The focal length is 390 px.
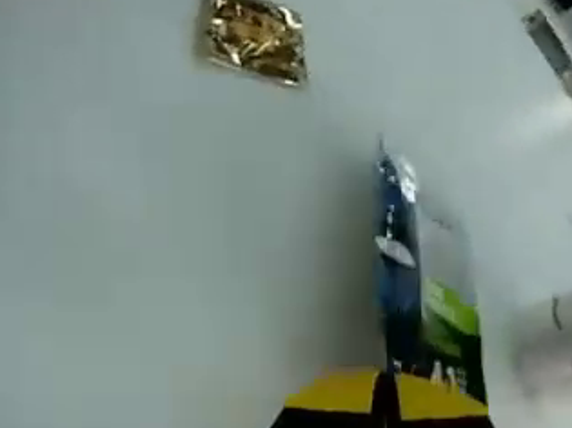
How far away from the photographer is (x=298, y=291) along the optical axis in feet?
0.509

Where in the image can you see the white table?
(28,252)

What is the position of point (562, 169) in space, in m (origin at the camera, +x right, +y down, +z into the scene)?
(0.399, -0.065, 0.456)

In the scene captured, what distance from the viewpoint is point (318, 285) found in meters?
0.162

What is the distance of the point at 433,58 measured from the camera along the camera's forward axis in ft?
1.013

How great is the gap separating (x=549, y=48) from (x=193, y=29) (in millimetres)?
3318

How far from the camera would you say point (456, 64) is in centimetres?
33.7

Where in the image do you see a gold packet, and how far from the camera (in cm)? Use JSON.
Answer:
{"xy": [251, 31], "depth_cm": 18.8}

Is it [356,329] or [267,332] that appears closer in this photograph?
[267,332]

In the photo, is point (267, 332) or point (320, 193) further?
point (320, 193)

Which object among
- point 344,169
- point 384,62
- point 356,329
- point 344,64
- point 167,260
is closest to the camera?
point 167,260

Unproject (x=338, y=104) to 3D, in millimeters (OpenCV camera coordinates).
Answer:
(28, -62, 210)

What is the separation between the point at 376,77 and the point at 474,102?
0.150m

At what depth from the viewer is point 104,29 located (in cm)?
14.2

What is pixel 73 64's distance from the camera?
0.130 metres

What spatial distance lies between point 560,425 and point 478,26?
0.519 m

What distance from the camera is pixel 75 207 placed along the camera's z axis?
11.8 cm

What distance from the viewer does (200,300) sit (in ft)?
0.435

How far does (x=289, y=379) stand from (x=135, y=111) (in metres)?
0.118
